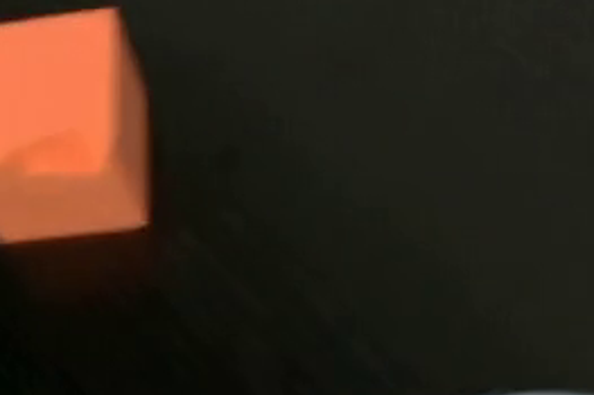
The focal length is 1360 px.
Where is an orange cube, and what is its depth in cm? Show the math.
Pixel: (48, 95)
Edges: (35, 18), (58, 236)
Apparent size = √((58 − 35)² + (236 − 18)²) = 219 px
Physical size ≈ 5.0 cm
Distance from the camera = focal length × physical size / apparent size = 1360 × 5.0 / 219 = 31.1 cm
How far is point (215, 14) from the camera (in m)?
0.335
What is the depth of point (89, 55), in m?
0.288
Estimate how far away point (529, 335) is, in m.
0.292
